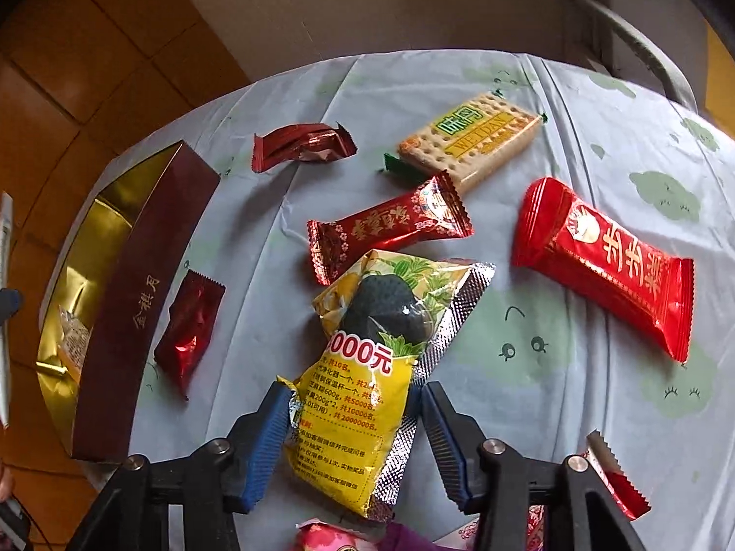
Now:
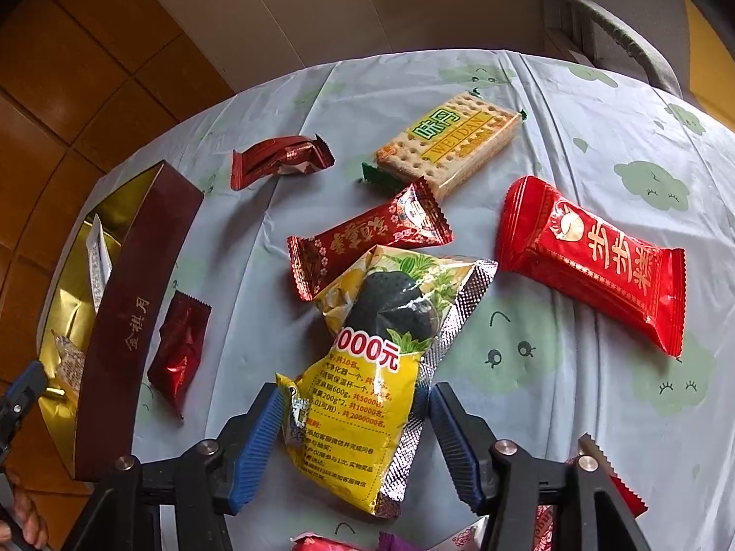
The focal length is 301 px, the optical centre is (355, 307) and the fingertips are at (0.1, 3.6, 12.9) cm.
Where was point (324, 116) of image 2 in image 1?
[347, 106]
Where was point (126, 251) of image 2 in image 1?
[137, 231]
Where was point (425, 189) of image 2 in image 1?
[447, 183]
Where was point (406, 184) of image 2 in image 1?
[429, 177]
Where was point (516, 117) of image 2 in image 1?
[537, 119]
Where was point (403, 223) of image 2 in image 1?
[425, 214]
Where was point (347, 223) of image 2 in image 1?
[369, 210]
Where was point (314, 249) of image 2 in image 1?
[335, 234]
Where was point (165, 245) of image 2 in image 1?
[179, 225]
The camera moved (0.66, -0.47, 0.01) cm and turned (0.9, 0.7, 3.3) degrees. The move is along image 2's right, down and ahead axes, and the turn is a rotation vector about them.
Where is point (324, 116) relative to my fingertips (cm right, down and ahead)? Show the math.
In image 1: (347, 106)
Lens distortion: too large to triangulate
Depth by eye: about 21.6 cm
Right of the camera: about -2.6 cm
Down from the camera: about -16.1 cm
Offset = (right, down, depth) - fingertips = (-2.6, -16.1, 21.6) - (0.1, 3.6, 12.9) = (-2.7, -19.7, 8.7) cm
Between the fingers? no
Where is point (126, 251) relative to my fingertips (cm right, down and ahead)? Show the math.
In image 1: (137, 231)
Lens distortion: too large to triangulate
Depth by eye: about 17.0 cm
Right of the camera: about -16.7 cm
Down from the camera: about -4.1 cm
Offset = (right, down, depth) - fingertips = (-16.7, -4.1, 17.0) - (0.1, 3.6, 12.9) = (-16.8, -7.7, 4.1) cm
Between the fingers? no
